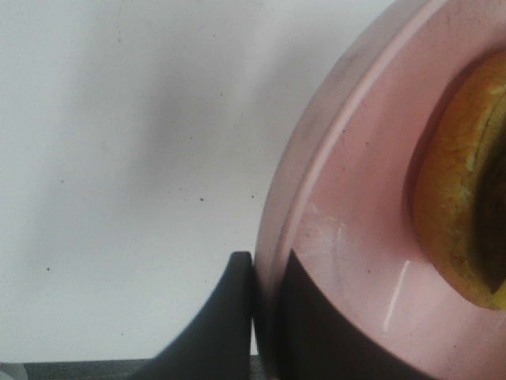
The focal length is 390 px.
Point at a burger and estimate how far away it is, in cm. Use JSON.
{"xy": [458, 206], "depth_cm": 12.8}
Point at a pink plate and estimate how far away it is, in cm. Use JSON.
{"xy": [355, 198], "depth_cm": 13.0}
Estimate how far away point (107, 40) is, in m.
0.186
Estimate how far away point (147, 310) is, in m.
0.224
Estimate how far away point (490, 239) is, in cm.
12.8
